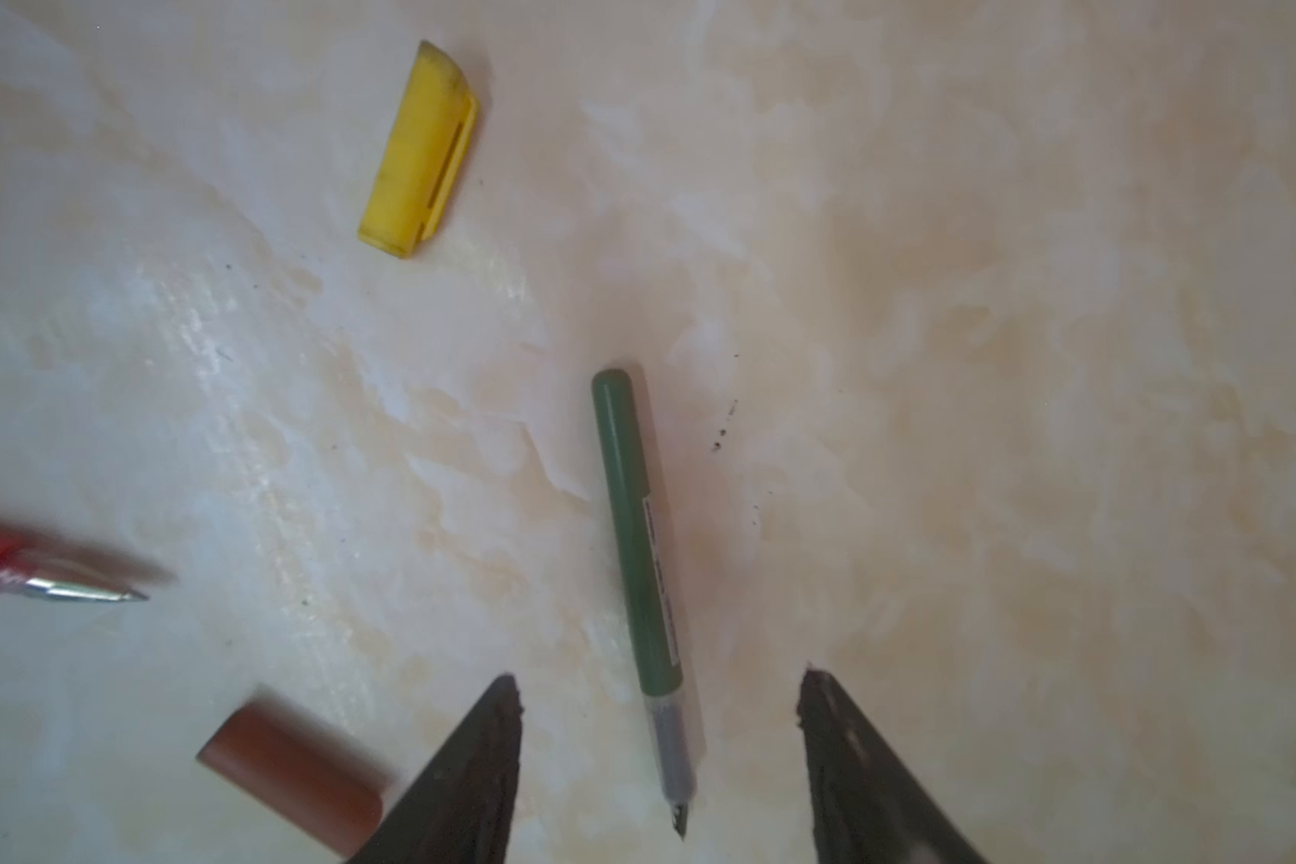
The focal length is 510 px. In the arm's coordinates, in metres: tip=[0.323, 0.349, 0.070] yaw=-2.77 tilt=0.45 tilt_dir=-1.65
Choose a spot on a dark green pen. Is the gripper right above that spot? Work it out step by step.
Dark green pen: at (634, 527)
Where the gripper would land: (623, 602)
Gap right in the image ~ 0.003 m
Gap up in the image ~ 0.019 m
Image right, in the arm's axes = (cos(yaw), sin(yaw)) = (cos(-2.77), sin(-2.77)) = (-0.932, -0.363)
Image up, in the arm's axes = (-sin(yaw), cos(yaw)) = (0.363, -0.932)
Move = gap right * image right + gap up * image up = 0.003 * (-0.932, -0.363) + 0.019 * (0.363, -0.932) = (0.004, -0.019) m
New position = tip + move = (0.323, 0.349) + (0.004, -0.019) = (0.327, 0.330) m
Length of the move = sqrt(0.004**2 + (-0.019)**2) = 0.019 m
Lined up (within 0.02 m)? 0.019 < 0.02, so yes
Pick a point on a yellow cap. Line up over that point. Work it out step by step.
Yellow cap: at (421, 150)
Where the gripper would land: (623, 602)
Gap right in the image ~ -0.044 m
Gap up in the image ~ 0.101 m
Image right, in the arm's axes = (cos(yaw), sin(yaw)) = (cos(-2.77), sin(-2.77)) = (-0.932, -0.363)
Image up, in the arm's axes = (-sin(yaw), cos(yaw)) = (0.363, -0.932)
Move = gap right * image right + gap up * image up = -0.044 * (-0.932, -0.363) + 0.101 * (0.363, -0.932) = (0.078, -0.078) m
New position = tip + move = (0.323, 0.349) + (0.078, -0.078) = (0.401, 0.271) m
Length of the move = sqrt(0.078**2 + (-0.078)**2) = 0.110 m
Lined up before moving (within 0.02 m)? 0.110 >= 0.02, so no
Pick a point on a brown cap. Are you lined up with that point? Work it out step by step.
Brown cap: at (292, 765)
Where the gripper would land: (623, 602)
Gap right in the image ~ -0.079 m
Gap up in the image ~ -0.032 m
Image right, in the arm's axes = (cos(yaw), sin(yaw)) = (cos(-2.77), sin(-2.77)) = (-0.932, -0.363)
Image up, in the arm's axes = (-sin(yaw), cos(yaw)) = (0.363, -0.932)
Move = gap right * image right + gap up * image up = -0.079 * (-0.932, -0.363) + (-0.032) * (0.363, -0.932) = (0.062, 0.059) m
New position = tip + move = (0.323, 0.349) + (0.062, 0.059) = (0.385, 0.408) m
Length of the move = sqrt(0.062**2 + 0.059**2) = 0.086 m
Lined up (within 0.02 m)? 0.086 >= 0.02, so no
